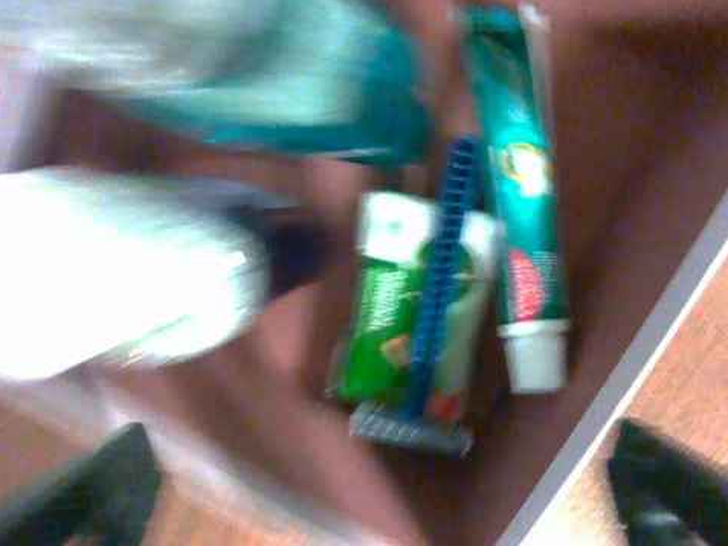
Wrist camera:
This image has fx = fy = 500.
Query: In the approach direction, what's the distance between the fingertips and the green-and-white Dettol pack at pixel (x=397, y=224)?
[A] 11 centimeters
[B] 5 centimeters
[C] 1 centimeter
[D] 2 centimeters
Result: [A]
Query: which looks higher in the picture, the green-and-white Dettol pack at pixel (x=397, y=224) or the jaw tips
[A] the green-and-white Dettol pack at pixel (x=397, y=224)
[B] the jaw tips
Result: [A]
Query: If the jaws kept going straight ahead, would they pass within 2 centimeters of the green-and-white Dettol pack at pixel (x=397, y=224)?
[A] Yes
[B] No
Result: [A]
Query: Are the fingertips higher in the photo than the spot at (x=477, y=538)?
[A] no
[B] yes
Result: [B]
